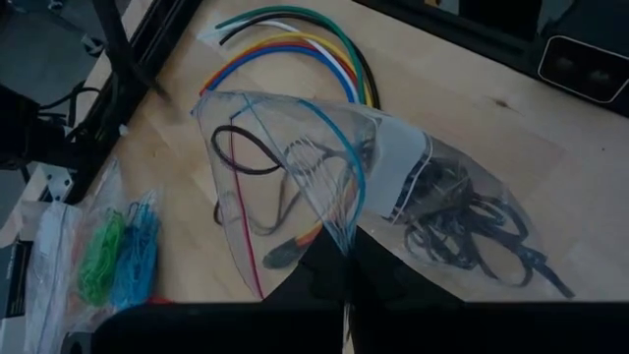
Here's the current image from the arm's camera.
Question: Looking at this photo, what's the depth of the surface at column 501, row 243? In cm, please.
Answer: 20.1cm

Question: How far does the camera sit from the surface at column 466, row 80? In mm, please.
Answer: 236mm

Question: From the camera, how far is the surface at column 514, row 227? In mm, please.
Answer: 201mm

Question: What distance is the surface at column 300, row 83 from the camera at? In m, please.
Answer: 0.313m

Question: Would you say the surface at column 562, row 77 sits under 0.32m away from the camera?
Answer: yes

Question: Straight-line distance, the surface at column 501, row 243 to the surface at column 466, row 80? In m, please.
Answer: 0.120m

